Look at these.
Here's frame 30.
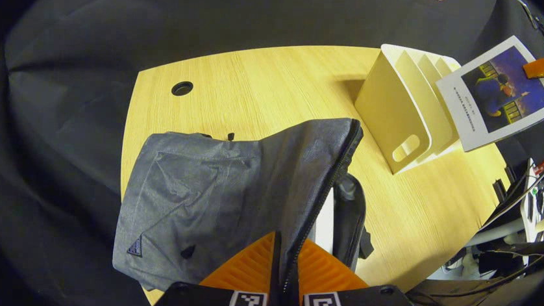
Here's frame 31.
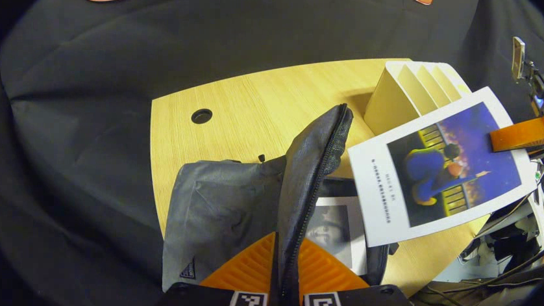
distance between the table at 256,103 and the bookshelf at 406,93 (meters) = 0.382
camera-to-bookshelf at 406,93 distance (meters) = 0.355
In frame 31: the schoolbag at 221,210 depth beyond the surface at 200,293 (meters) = 0.294
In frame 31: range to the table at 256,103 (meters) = 0.557
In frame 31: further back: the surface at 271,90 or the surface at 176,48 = surface at 271,90
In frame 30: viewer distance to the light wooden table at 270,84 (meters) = 0.508
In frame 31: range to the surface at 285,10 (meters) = 0.428
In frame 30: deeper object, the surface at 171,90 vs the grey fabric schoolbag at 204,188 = surface at 171,90
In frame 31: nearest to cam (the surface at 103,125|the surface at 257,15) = surface at 257,15
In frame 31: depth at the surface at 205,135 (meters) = 0.491
